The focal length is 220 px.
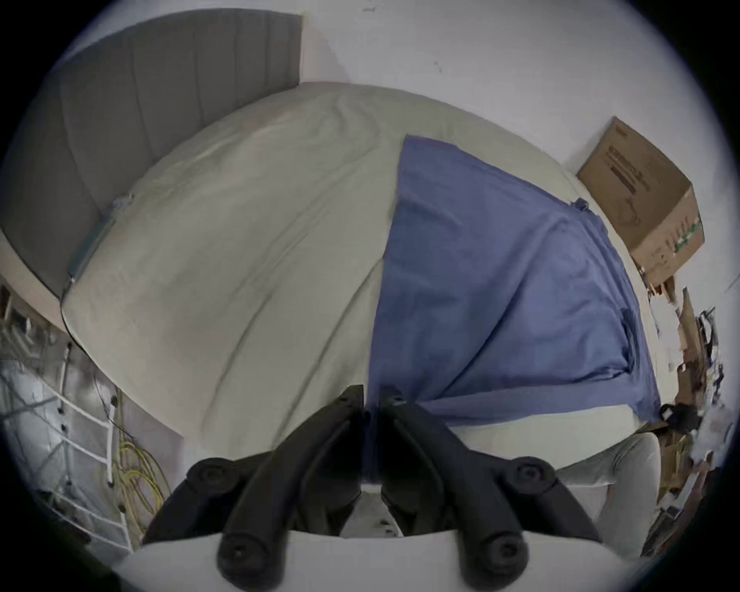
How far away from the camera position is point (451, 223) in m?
0.226

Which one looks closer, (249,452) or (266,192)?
(249,452)

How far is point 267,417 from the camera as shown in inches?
4.69

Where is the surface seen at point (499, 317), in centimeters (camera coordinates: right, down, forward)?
(12.0, 1.9, 18.2)

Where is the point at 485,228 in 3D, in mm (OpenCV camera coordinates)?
(139, -83, 235)

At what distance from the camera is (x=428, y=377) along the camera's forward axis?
149mm

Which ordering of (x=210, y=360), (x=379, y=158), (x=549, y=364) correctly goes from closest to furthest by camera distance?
(x=210, y=360), (x=549, y=364), (x=379, y=158)

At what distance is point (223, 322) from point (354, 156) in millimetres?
261

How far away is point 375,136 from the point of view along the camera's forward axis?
309 millimetres

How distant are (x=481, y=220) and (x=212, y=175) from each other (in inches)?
14.25

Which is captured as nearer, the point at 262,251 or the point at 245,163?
the point at 262,251

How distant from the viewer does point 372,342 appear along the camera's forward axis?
156 millimetres

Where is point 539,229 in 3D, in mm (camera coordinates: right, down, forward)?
(250, -100, 253)

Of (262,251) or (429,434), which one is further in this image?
(262,251)

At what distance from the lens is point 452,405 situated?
0.140 metres

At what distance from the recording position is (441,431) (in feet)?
0.218

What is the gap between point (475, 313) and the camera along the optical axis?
180 millimetres

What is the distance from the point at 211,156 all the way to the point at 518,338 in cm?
48.1

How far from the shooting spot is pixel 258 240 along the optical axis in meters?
0.178

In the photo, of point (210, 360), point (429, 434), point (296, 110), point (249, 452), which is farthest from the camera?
point (296, 110)

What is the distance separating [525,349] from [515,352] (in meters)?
0.015

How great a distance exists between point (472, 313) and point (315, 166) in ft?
0.809

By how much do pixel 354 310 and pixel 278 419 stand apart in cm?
9.4
